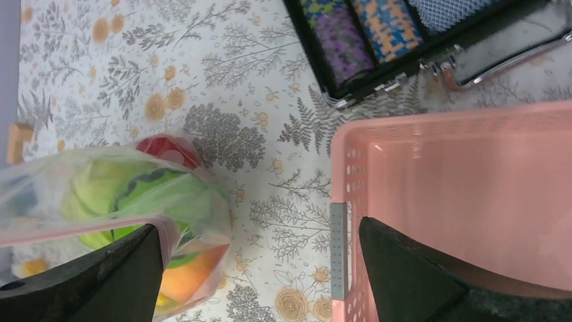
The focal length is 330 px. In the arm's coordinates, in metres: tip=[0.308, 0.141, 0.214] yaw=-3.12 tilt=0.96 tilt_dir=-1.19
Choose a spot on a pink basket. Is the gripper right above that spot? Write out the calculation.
Pink basket: pixel (467, 176)
Where the gripper would land: (337, 206)
Error right in the image ≈ 0.097 m
Error up in the image ≈ 0.023 m
Image right, in the arm's axes = (cos(yaw), sin(yaw)) = (cos(-3.12), sin(-3.12)) = (-1.000, -0.022)
Image up, in the arm's axes = (-sin(yaw), cos(yaw)) = (0.022, -1.000)
Move = error right × image right + error up × image up = 0.097 × (-1.000, -0.022) + 0.023 × (0.022, -1.000) = (-0.096, -0.025) m
Goal = tip + move = (0.308, 0.141) + (-0.096, -0.025) = (0.212, 0.116) m
Distance to move = √((-0.096)² + (-0.025)²) = 0.099 m
Lined up (within 0.02 m)? 0.099 ≥ 0.02, so no
